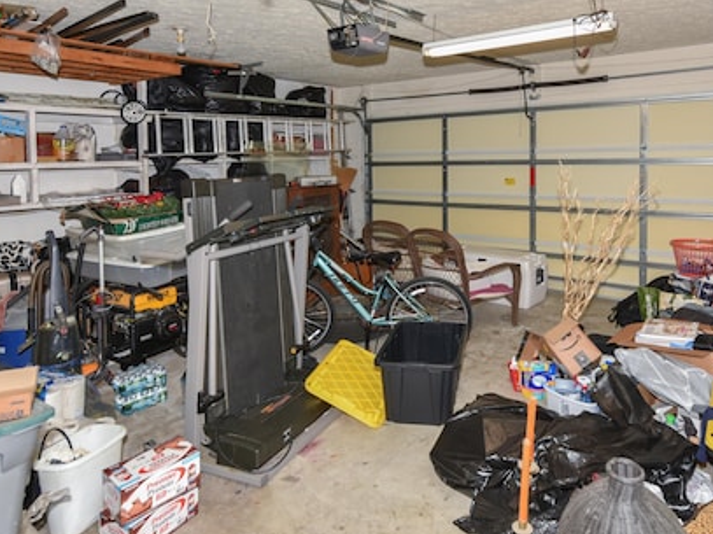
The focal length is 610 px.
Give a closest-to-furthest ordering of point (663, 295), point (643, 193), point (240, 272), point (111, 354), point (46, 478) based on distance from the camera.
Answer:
1. point (46, 478)
2. point (240, 272)
3. point (111, 354)
4. point (663, 295)
5. point (643, 193)

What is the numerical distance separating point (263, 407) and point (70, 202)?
3020mm

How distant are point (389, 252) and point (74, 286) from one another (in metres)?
2.40

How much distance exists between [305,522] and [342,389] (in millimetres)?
988

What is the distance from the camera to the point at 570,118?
6488 millimetres

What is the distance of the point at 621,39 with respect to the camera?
5.24 meters

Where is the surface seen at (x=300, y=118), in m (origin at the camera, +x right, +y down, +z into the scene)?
(-0.63, -1.70, 7.26)

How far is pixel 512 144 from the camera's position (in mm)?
6946

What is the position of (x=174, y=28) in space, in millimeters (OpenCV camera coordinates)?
(-1284, -1687, 4602)

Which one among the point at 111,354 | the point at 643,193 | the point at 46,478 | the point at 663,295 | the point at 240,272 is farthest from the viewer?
the point at 643,193

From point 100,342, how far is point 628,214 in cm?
505

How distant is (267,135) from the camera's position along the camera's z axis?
673cm

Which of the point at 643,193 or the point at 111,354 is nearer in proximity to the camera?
the point at 111,354

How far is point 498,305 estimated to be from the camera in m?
6.24

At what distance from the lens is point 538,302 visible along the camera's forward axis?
20.3ft

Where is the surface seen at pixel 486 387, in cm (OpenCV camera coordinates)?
(85, 79, 394)

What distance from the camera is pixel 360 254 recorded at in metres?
5.16

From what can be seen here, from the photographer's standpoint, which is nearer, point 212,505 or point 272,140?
point 212,505

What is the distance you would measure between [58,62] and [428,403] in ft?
10.7

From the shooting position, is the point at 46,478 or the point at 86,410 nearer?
the point at 46,478

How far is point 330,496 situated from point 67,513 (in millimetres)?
1040

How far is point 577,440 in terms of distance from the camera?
2539 mm

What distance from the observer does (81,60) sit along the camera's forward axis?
15.1ft
